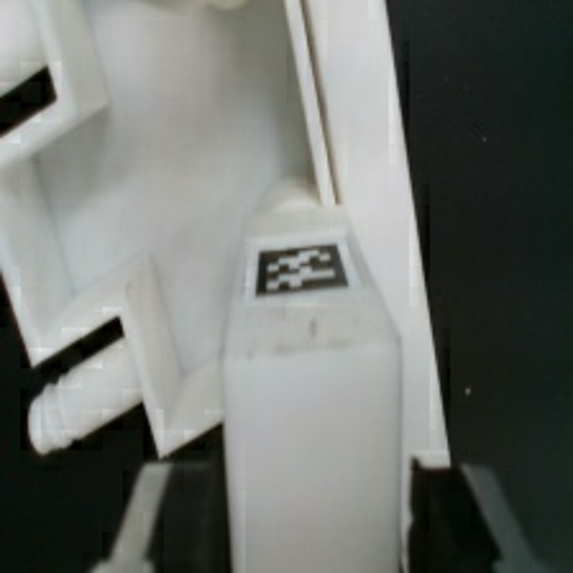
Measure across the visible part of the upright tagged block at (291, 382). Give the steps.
Physical size ~ 3.0 cm
Opposite edges: (226, 382), (400, 382)
Apparent size = 400 - 226 = 174 px
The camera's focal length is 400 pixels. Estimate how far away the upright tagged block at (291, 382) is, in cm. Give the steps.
Depth = focal length * physical size / apparent size = 400 * 3.0 / 174 = 6.9 cm
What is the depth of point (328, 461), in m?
0.07
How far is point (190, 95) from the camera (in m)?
0.14
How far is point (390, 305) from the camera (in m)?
0.13
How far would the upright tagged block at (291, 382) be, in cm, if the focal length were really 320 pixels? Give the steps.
Depth = focal length * physical size / apparent size = 320 * 3.0 / 174 = 5.5 cm
